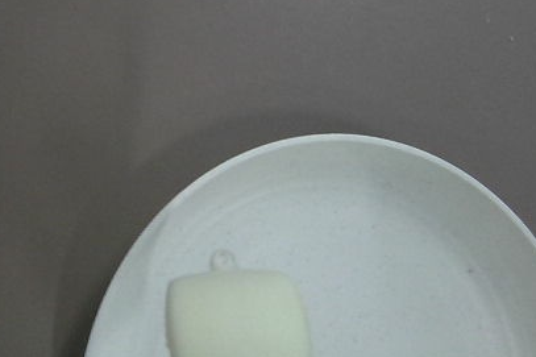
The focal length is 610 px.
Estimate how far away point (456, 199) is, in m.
0.255
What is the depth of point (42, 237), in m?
0.250
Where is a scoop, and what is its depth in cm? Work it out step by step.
Pixel: (237, 327)
Endpoints: (166, 326), (307, 326)
Apparent size = 307 - 166 = 141 px
Physical size ≈ 3.2 cm
Depth = focal length × physical size / apparent size = 610 × 3.2 / 141 = 13.8 cm
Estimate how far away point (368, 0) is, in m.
0.293
